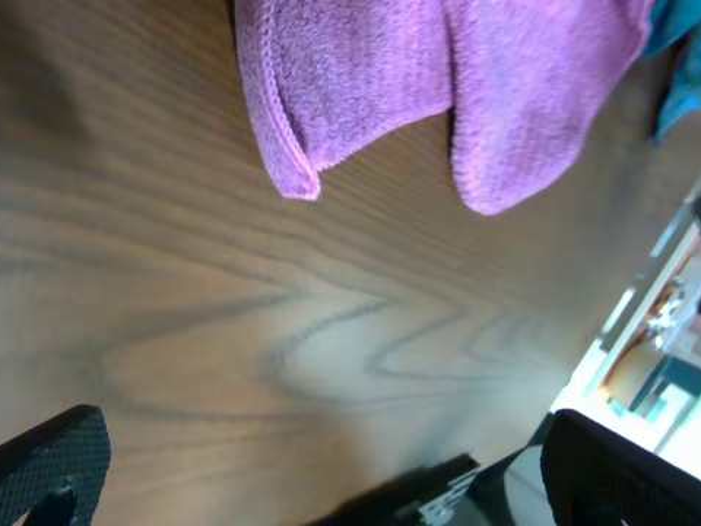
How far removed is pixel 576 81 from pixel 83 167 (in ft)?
0.88

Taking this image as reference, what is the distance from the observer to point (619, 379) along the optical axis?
1201 mm

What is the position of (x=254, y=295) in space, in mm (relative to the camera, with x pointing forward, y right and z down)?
(207, -42, 15)

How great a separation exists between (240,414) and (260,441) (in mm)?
37

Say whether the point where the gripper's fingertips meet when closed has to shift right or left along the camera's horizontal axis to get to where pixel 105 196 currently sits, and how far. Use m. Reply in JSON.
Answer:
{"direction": "left", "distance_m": 0.067}

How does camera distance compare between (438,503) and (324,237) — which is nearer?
(324,237)

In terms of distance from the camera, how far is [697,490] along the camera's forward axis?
0.216 ft

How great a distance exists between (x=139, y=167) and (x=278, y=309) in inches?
3.93

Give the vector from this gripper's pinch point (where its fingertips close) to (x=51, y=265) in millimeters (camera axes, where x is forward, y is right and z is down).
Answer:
(43, -84, -33)

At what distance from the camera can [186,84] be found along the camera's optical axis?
0.14 m

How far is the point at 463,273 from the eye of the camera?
1.151ft

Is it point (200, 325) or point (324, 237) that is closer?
point (200, 325)

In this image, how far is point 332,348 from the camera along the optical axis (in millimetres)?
273

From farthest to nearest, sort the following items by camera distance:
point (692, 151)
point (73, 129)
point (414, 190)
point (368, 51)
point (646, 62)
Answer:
point (692, 151)
point (646, 62)
point (414, 190)
point (368, 51)
point (73, 129)

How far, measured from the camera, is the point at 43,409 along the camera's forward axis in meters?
0.16

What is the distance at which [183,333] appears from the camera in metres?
0.19

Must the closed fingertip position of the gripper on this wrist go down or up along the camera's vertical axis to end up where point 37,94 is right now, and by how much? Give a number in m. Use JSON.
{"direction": "up", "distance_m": 0.077}

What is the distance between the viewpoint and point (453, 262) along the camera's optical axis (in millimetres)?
330

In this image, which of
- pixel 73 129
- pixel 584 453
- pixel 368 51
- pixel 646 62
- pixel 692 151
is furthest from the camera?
pixel 692 151

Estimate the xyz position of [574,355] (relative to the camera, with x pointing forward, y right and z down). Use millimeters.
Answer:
(842, 386, 161)

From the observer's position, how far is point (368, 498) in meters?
0.46

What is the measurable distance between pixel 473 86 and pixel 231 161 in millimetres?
118

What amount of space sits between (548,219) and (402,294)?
19.2 centimetres

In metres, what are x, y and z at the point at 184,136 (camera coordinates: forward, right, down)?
(0.149, -0.053, -0.040)

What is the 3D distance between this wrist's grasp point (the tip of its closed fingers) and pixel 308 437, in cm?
22.7

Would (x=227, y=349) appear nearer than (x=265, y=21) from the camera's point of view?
No

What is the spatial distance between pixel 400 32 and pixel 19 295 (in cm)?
16.5
